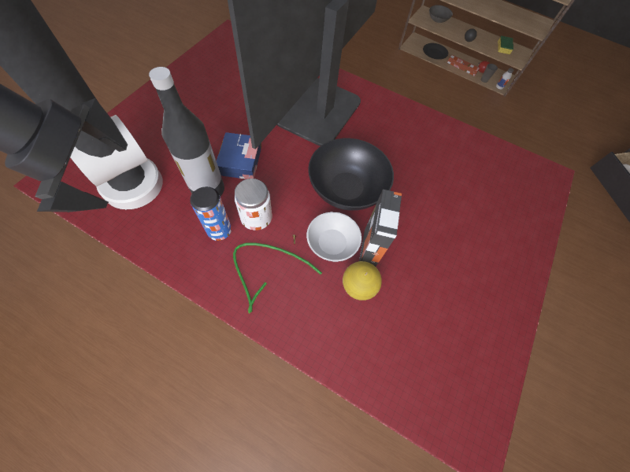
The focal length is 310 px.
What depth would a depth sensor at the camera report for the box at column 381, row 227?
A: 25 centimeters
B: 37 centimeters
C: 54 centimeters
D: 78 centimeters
C
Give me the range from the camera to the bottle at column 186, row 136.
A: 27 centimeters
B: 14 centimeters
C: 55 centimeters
C
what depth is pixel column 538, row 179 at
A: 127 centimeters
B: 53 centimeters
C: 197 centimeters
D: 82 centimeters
D
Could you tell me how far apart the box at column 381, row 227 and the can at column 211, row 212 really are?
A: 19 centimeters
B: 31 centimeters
B
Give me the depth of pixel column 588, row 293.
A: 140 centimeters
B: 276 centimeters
A
